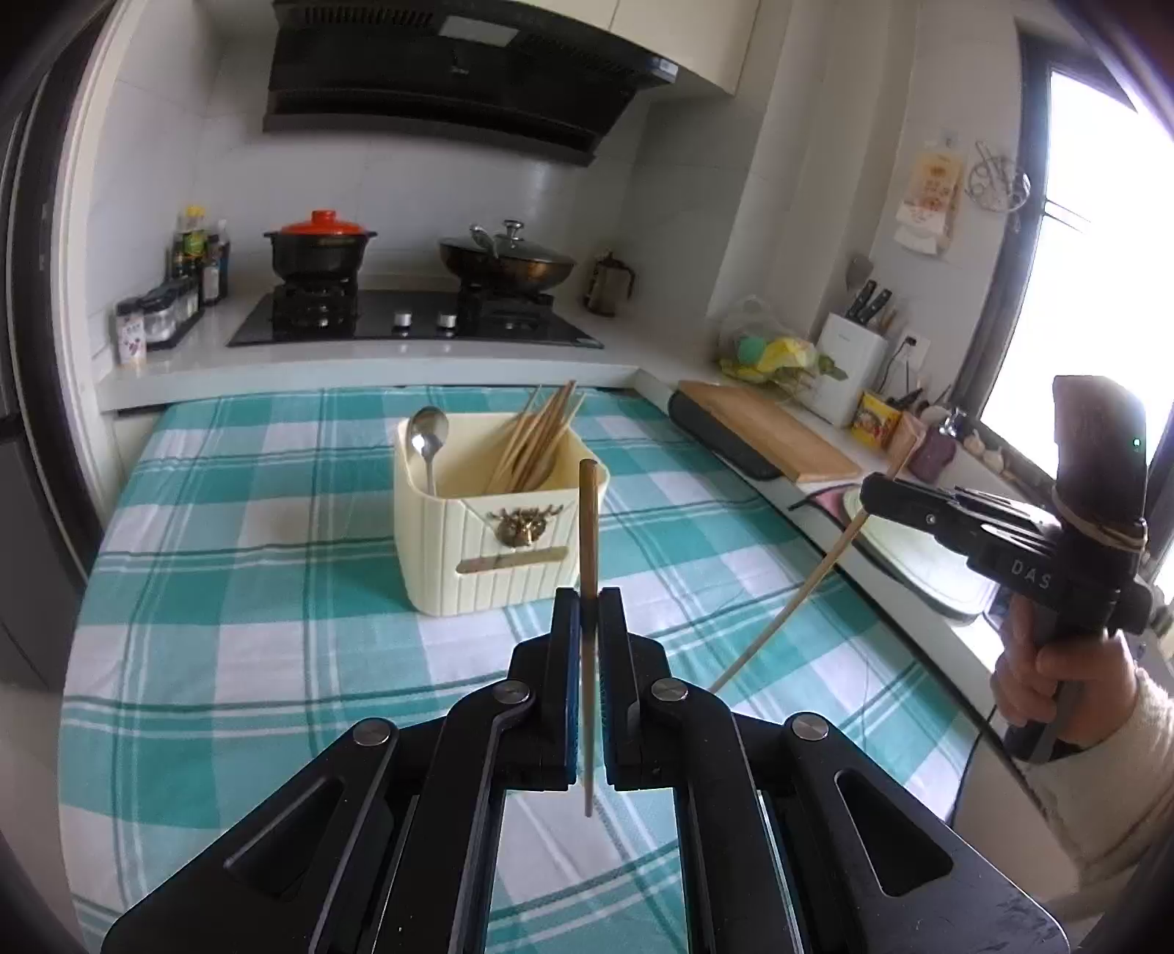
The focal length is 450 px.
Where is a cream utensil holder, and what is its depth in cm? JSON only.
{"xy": [475, 551], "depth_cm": 33.1}
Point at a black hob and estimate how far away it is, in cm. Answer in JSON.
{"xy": [340, 316], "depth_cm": 76.1}
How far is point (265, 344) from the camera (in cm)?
60.2
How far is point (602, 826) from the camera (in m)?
0.239
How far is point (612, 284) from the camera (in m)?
1.238
